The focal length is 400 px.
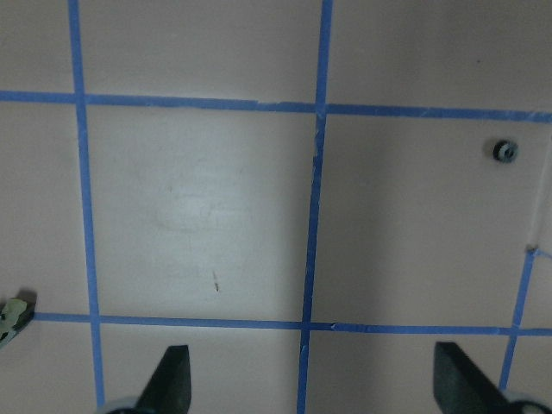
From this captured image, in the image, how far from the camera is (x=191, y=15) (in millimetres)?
334

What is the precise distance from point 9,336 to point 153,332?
0.137 m

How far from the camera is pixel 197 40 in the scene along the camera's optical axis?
338 millimetres

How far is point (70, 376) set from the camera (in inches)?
16.14

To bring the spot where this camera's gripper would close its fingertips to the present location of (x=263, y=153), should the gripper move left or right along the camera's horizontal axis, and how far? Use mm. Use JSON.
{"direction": "left", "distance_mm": 27}

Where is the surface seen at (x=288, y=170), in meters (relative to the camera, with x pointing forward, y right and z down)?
(0.365, 0.008, -0.033)

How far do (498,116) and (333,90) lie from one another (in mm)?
151

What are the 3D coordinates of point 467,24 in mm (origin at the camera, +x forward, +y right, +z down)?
(339, 160, -155)

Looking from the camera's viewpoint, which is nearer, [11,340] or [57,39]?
[57,39]

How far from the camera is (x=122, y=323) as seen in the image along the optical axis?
39.7 centimetres

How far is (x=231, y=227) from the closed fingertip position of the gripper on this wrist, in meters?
0.227

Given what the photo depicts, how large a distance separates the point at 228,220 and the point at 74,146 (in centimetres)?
15.2

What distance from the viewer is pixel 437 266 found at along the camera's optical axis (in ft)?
1.278

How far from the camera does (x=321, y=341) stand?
406 millimetres

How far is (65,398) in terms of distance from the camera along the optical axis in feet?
1.365

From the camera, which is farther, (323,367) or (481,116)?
(323,367)

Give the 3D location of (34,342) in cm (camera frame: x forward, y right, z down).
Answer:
(40.0, -24.7, 13.8)

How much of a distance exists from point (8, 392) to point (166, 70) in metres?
0.369

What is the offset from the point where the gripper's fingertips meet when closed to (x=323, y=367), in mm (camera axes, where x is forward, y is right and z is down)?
(253, 34, 109)

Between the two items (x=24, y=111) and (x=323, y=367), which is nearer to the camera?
(x=24, y=111)

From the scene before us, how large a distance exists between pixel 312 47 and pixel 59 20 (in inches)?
8.40

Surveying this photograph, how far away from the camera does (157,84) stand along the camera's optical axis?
346 mm

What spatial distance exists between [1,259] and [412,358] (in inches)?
16.48

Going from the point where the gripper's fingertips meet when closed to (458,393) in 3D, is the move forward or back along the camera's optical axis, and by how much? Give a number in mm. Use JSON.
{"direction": "back", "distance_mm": 37}

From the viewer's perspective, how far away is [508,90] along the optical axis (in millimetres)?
352
